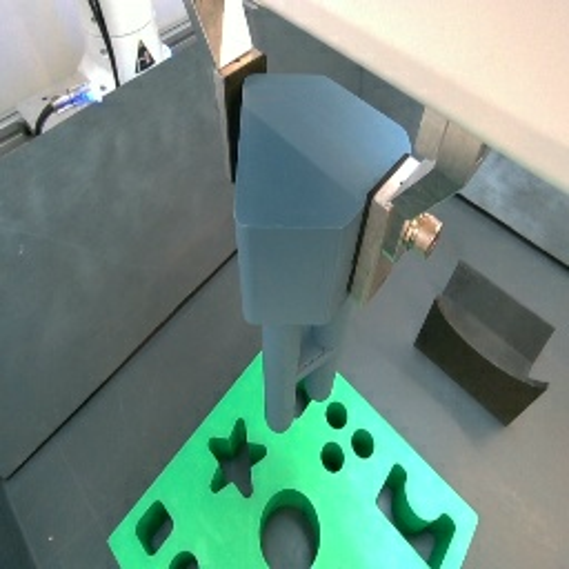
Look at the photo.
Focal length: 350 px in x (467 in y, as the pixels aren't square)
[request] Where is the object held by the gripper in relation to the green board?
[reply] Above the green board
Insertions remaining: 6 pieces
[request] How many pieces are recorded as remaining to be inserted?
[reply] 6 pieces
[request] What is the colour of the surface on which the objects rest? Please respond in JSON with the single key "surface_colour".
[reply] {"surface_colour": "grey"}
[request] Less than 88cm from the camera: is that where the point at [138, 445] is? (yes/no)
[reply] Yes
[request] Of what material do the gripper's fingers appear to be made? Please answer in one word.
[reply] Metal
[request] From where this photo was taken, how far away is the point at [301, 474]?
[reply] 31.5cm
